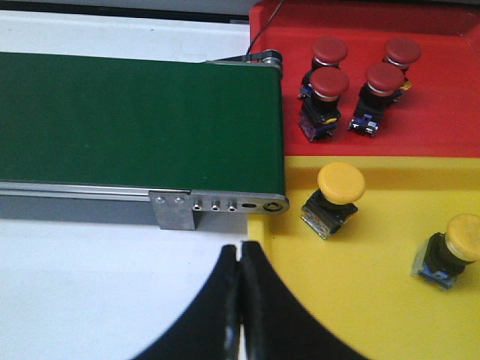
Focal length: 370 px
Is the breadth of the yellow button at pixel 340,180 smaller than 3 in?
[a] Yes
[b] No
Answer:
a
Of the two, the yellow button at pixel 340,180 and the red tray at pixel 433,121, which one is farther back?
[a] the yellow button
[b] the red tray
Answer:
b
